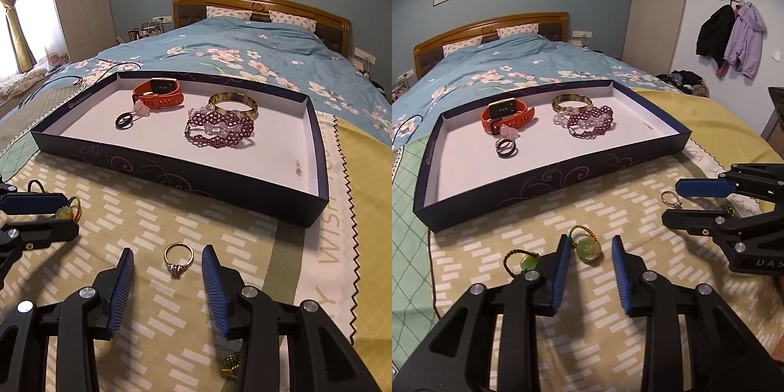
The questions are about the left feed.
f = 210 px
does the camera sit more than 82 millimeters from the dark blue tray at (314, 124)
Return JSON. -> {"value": true}
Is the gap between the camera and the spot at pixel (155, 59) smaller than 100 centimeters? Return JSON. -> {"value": true}
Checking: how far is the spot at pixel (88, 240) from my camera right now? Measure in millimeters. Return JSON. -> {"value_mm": 133}
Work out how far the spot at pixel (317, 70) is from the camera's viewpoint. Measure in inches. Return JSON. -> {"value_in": 30.1}
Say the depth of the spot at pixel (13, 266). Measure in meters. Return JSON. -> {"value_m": 0.113}
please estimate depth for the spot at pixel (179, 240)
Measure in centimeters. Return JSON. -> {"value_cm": 13.6}
